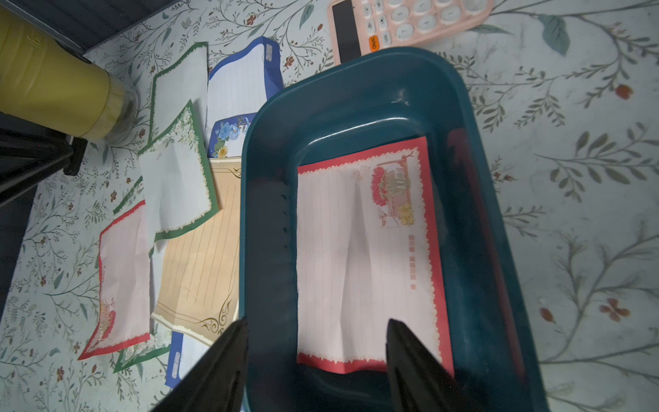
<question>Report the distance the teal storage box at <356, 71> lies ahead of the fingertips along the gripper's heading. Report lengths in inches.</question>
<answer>5 in.</answer>
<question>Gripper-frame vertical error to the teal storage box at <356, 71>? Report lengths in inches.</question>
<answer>4 in up.</answer>
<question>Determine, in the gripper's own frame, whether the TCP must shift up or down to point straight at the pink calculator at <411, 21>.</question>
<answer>Up.</answer>
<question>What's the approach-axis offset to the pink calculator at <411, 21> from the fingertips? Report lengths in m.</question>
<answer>0.20 m.</answer>
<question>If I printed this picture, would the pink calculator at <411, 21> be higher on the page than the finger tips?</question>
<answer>Yes.</answer>
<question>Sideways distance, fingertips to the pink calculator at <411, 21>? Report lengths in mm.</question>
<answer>84 mm to the right.</answer>
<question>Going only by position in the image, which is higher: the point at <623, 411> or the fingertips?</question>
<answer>The fingertips.</answer>
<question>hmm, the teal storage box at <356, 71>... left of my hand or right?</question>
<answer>Right.</answer>
